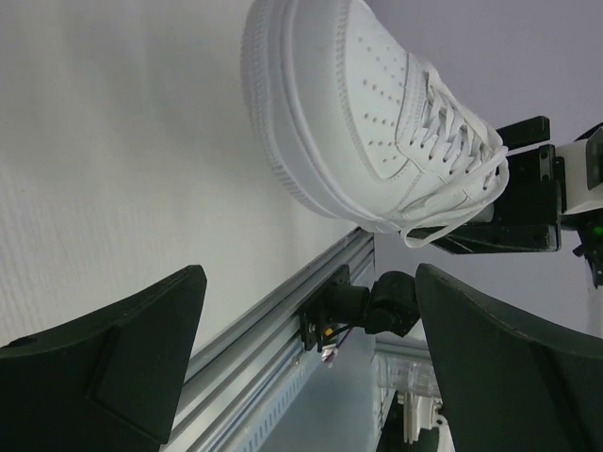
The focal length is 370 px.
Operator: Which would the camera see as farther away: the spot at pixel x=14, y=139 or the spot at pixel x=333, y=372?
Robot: spot at pixel x=333, y=372
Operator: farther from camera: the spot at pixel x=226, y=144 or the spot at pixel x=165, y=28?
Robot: spot at pixel x=226, y=144
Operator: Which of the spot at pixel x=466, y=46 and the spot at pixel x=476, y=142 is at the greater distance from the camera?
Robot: spot at pixel x=466, y=46
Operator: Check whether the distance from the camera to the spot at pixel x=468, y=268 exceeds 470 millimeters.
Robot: Yes.
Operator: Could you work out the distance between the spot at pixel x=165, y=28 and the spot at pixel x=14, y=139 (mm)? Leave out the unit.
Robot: 144
